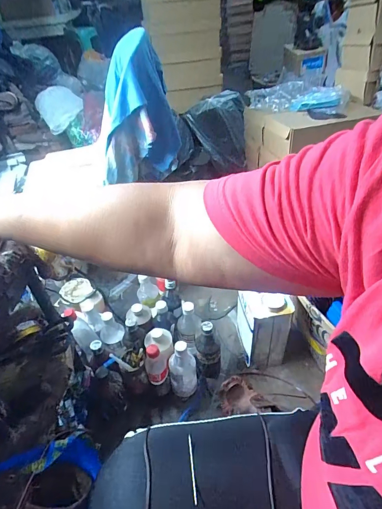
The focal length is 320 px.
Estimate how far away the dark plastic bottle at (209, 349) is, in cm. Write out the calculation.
Opposite edges: (206, 321), (209, 378)
Real size ≈ 15.4 cm
Apparent size = √((209 − 206)² + (378 − 321)²) = 57 px
Depth = focal length × real size / apparent size = 320 × 15.4 / 57 = 86.5 cm
